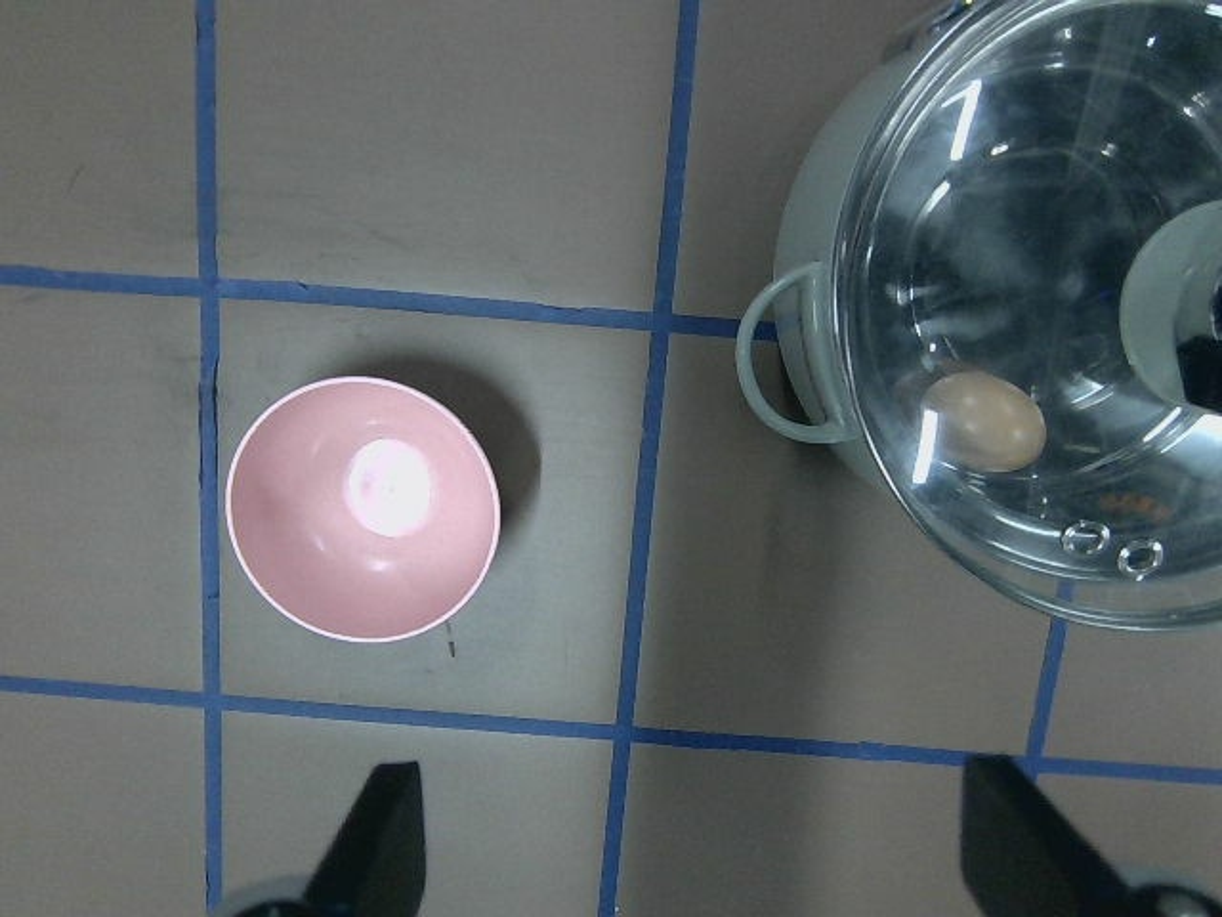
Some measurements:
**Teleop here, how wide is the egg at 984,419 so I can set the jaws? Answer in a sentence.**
From the image, the width of the egg at 984,419 is estimated at 4.4 centimeters.

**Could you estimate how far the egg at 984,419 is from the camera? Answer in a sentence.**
The egg at 984,419 lies at roughly 40.0 centimeters from the camera.

